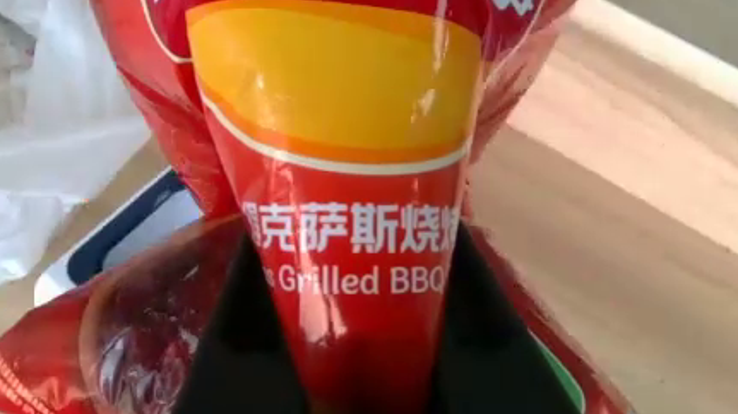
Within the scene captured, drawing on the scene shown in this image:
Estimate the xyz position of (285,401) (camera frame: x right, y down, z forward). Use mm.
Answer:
(-11, 24, 69)

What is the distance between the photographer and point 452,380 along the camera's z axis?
0.07 metres

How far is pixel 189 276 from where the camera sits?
3.76 inches

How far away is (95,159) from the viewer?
276 mm

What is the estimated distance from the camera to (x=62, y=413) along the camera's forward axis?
0.285 feet

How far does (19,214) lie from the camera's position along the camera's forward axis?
248 mm

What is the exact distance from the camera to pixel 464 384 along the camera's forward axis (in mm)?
74

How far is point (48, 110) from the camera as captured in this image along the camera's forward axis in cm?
30.2

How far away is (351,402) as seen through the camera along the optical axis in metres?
0.07

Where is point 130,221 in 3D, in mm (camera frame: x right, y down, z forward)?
(-112, 7, 253)

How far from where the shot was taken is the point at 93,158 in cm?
27.4

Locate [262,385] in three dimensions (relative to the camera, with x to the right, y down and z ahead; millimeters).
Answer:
(-14, 23, 71)
